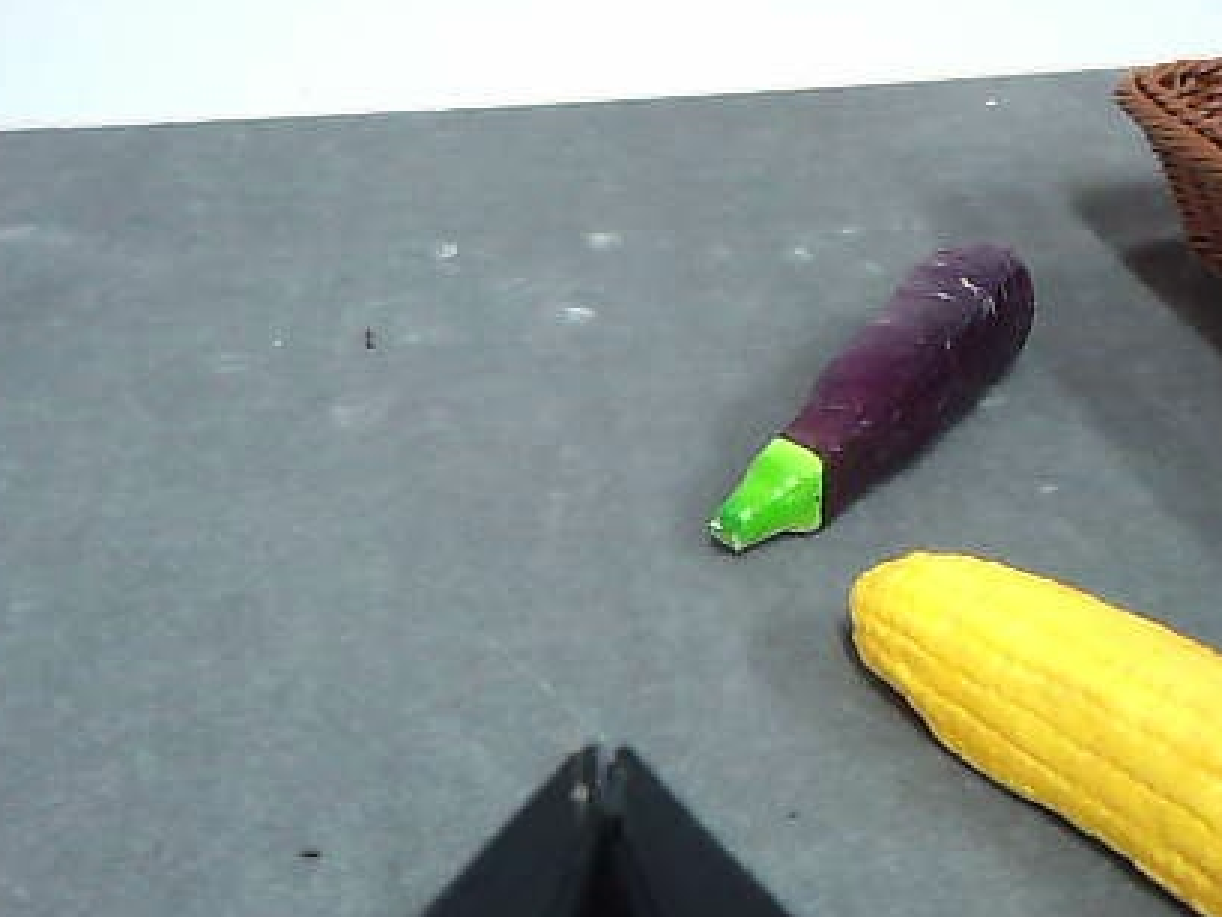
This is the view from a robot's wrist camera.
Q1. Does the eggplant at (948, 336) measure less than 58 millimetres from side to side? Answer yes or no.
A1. yes

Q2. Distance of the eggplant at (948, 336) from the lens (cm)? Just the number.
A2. 40.0

